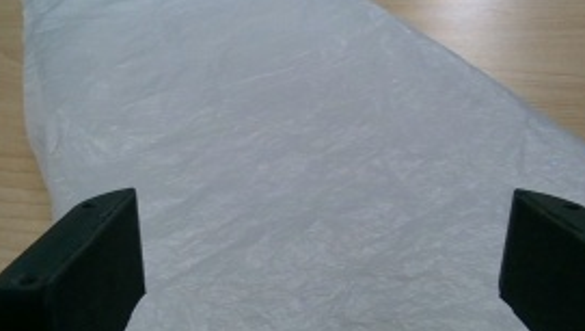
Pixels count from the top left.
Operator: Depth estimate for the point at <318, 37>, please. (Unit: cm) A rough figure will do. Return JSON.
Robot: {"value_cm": 30}
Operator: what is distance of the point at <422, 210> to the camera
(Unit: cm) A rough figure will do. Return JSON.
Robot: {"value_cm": 19}
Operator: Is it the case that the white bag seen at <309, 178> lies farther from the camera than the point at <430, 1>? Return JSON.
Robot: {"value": false}
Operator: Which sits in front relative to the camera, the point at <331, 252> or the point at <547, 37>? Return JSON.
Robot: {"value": "point at <331, 252>"}
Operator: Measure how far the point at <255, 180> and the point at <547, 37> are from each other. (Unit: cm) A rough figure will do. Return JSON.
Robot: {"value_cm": 19}
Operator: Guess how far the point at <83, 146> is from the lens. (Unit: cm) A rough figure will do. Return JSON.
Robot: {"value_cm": 24}
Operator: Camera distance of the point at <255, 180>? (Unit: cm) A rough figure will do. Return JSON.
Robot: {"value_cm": 21}
